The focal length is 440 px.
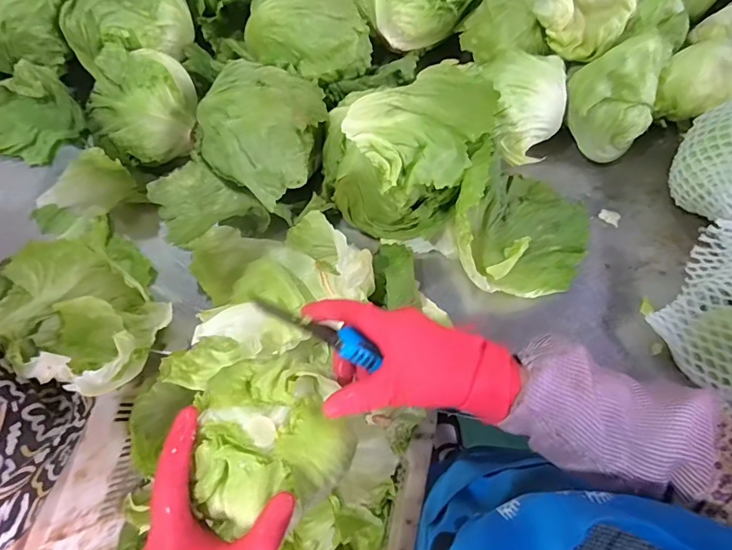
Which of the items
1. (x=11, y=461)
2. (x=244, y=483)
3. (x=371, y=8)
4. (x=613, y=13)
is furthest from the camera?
(x=371, y=8)

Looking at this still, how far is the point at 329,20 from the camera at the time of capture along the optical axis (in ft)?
1.783

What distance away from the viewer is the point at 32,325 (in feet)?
1.704

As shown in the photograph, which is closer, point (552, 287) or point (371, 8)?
point (552, 287)

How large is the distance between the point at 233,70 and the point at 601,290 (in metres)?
0.524

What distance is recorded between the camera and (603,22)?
52.9 centimetres

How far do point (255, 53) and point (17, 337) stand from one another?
44.3 cm

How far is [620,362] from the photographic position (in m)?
0.549

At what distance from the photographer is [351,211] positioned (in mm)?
566

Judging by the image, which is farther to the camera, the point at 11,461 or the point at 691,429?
the point at 11,461

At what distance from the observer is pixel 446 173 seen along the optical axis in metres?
0.502

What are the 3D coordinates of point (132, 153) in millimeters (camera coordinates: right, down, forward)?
(-292, -151, 554)

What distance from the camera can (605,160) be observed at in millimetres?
589

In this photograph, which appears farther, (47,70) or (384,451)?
(47,70)

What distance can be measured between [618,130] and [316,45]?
386 mm

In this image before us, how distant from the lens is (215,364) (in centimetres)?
53.5

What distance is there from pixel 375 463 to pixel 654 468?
262 mm

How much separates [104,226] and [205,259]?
14.6 centimetres

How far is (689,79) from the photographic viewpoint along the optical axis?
1.763ft

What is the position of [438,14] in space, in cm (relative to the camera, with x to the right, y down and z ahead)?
(9.7, -34.6, 58.7)

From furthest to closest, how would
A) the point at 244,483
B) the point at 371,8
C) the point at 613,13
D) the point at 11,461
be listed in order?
the point at 371,8 > the point at 613,13 > the point at 11,461 > the point at 244,483

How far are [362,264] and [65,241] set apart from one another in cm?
34.0

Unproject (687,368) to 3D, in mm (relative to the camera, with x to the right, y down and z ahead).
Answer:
(365, 106, 501)
